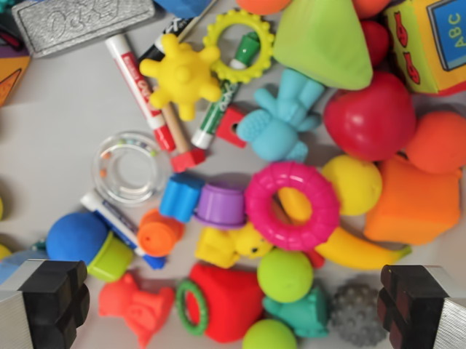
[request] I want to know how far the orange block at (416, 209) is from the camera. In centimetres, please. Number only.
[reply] 36.9
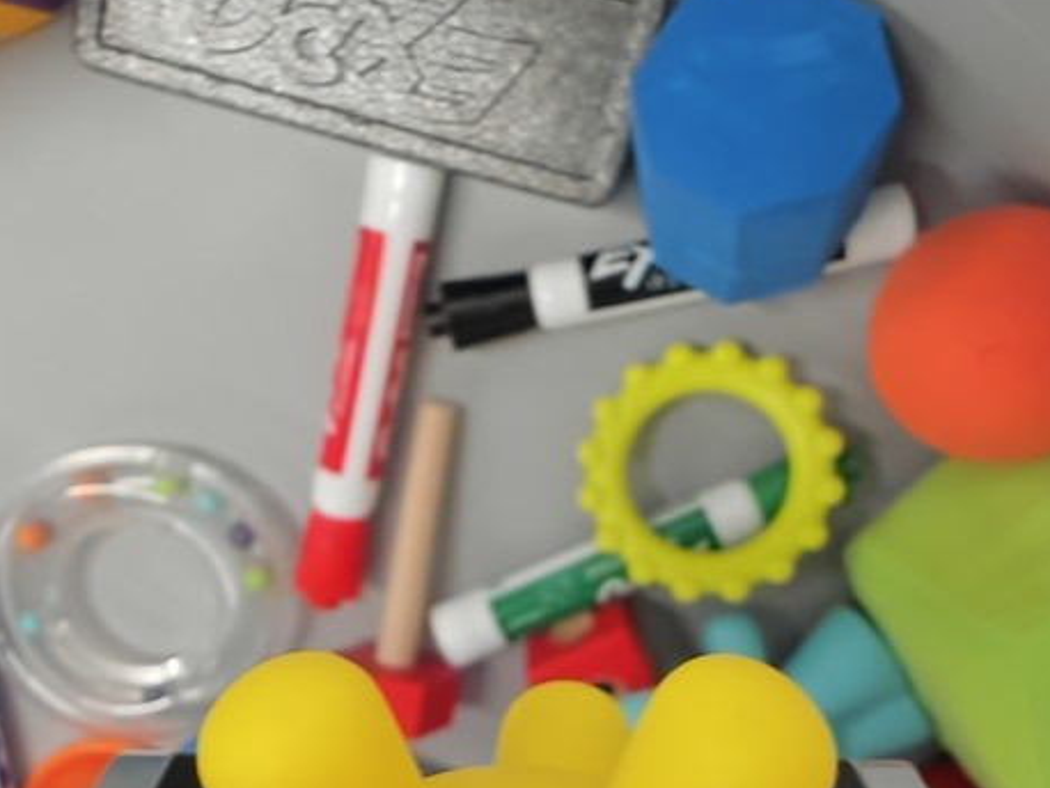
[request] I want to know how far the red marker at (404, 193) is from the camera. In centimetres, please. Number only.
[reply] 28.1
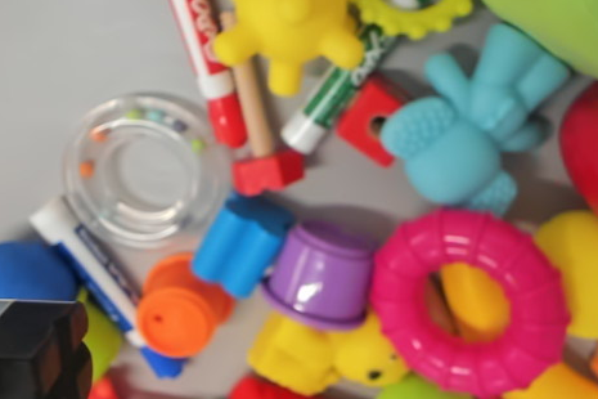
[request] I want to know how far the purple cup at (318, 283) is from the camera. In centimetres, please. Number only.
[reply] 31.8
